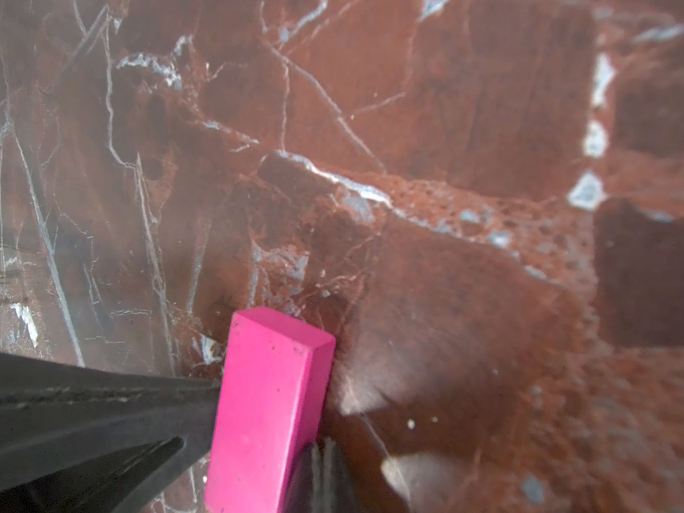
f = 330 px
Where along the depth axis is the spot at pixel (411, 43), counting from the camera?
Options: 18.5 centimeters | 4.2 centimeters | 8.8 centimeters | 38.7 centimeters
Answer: 8.8 centimeters
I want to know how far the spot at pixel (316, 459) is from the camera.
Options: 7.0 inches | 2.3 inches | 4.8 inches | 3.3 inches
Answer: 3.3 inches
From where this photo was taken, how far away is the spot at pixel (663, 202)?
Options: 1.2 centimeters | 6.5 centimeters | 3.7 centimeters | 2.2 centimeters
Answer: 6.5 centimeters
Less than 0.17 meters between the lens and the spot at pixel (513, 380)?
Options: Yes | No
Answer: Yes
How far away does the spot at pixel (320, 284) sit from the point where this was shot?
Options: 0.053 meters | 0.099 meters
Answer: 0.099 meters
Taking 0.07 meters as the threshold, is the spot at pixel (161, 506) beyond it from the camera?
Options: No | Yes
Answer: Yes
